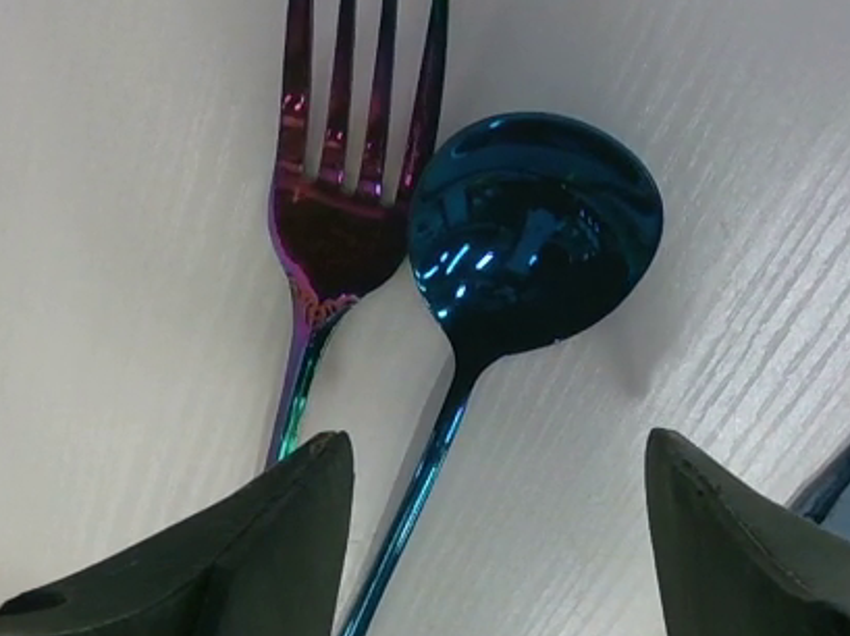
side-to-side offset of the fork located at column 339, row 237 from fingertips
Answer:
left by 2.8 centimetres
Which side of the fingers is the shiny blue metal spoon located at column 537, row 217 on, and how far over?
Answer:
right by 0.6 centimetres
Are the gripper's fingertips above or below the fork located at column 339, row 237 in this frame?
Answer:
below
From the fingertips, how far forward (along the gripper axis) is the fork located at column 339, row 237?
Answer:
approx. 2.6 centimetres
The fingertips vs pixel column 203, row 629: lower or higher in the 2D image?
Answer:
higher
